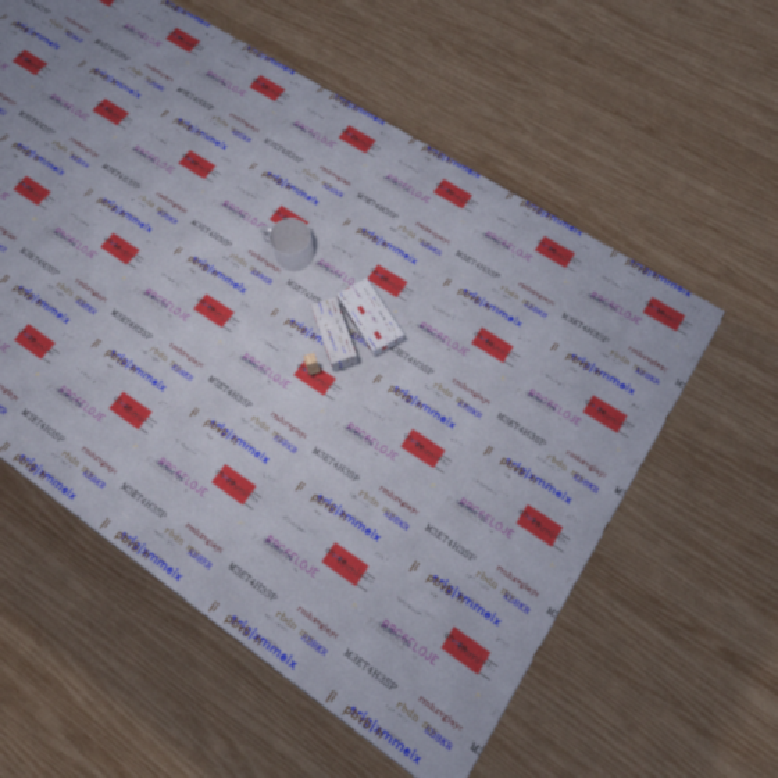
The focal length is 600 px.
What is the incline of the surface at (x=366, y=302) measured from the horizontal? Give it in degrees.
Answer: about 0°
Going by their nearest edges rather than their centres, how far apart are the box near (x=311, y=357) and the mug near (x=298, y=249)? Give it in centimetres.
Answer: about 18.0 centimetres
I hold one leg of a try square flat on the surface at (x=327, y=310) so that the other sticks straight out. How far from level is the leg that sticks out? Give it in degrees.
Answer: about 90°
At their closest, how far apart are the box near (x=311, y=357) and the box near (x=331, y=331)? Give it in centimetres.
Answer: about 2.0 centimetres
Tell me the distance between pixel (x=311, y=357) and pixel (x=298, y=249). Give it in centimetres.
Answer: about 23.2 centimetres
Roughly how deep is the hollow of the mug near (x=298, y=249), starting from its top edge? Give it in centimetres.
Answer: about 5.2 centimetres
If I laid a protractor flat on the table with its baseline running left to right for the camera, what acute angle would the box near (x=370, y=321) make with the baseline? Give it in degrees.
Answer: about 59°
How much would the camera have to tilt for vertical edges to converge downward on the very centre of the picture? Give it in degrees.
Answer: about 17°
